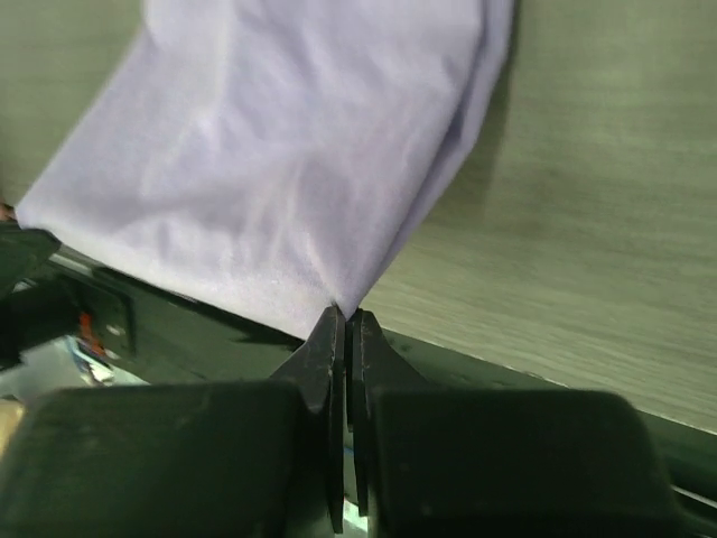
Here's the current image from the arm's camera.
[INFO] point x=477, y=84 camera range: 18.3 centimetres
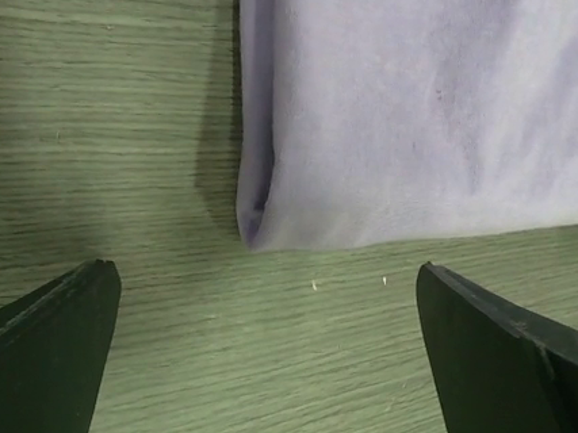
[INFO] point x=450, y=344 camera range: 12.3 centimetres
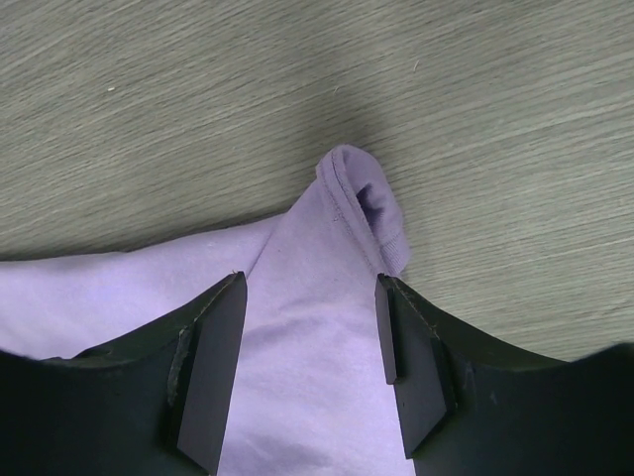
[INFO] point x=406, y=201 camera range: 20.1 centimetres
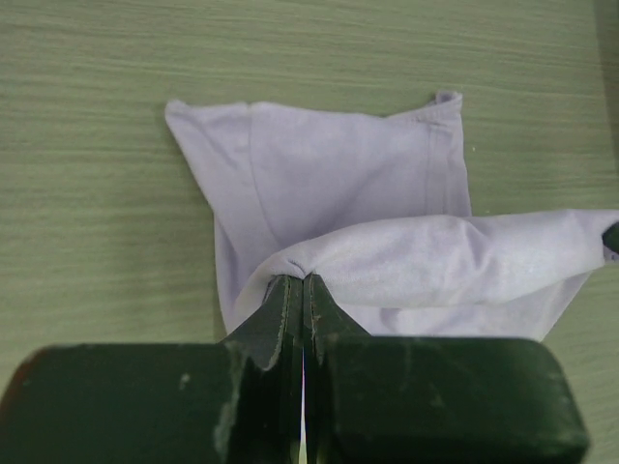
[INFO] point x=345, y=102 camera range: 33.9 centimetres
